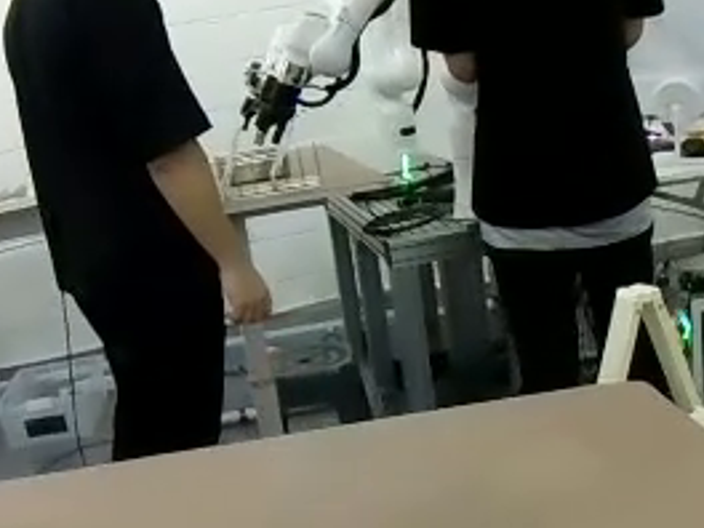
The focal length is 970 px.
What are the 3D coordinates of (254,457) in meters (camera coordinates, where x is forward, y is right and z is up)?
(0.697, -0.071, -0.141)

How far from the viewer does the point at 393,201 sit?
9.115 ft

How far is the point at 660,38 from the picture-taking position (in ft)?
8.091

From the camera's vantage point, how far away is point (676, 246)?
273.0 cm

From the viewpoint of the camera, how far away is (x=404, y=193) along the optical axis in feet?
9.267

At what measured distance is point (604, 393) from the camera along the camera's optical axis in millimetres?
731

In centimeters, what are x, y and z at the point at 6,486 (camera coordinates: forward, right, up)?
(69.3, -26.4, -16.7)

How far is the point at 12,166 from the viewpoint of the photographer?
4.032 m

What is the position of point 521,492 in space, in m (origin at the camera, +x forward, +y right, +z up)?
(0.590, 0.108, -0.141)

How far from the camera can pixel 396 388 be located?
275.5 cm

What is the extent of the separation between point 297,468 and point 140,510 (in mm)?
115

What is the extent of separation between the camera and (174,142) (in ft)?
4.618

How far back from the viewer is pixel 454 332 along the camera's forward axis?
292.6 centimetres

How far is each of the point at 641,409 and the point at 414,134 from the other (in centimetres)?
273.1
